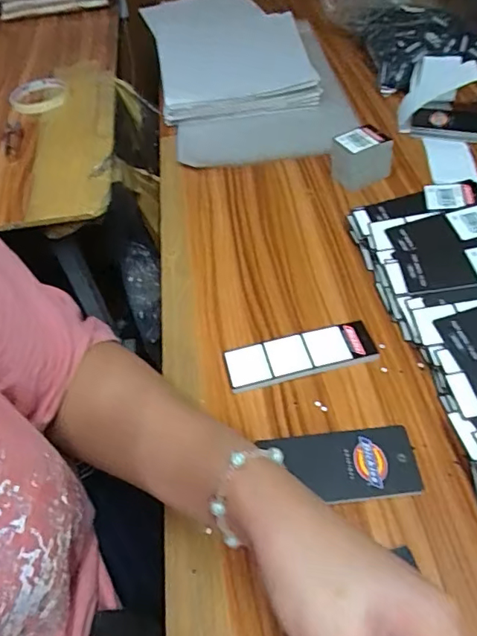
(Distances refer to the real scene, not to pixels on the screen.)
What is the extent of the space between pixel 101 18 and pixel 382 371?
95.0 centimetres

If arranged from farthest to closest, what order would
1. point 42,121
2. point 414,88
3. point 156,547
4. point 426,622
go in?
point 42,121
point 414,88
point 156,547
point 426,622

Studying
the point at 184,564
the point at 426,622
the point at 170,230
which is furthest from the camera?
the point at 170,230

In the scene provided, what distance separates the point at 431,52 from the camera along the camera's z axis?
641 mm

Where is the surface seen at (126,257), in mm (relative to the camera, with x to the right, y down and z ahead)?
(-165, -90, 736)

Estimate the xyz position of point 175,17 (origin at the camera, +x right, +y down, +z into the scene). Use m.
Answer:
(-0.120, -0.576, 0.951)

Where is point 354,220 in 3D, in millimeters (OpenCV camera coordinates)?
(113, -95, 482)

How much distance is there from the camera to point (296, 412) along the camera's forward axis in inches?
14.71

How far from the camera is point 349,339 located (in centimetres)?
40.7

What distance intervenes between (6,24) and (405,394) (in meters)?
1.055

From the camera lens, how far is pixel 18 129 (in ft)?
2.234

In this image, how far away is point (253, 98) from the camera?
0.667 m

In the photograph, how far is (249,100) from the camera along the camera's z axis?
66.6 cm

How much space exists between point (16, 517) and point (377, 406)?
248 millimetres

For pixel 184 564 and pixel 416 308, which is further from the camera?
pixel 416 308

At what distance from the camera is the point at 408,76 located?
0.668 m

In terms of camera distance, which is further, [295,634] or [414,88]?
[414,88]

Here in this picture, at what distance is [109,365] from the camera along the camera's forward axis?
1.097ft

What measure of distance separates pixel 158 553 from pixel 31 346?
223 millimetres

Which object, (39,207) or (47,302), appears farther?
(39,207)

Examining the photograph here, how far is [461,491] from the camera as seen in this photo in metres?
0.326

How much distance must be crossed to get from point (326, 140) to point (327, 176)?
0.160 metres

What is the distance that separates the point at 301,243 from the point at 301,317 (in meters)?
0.091
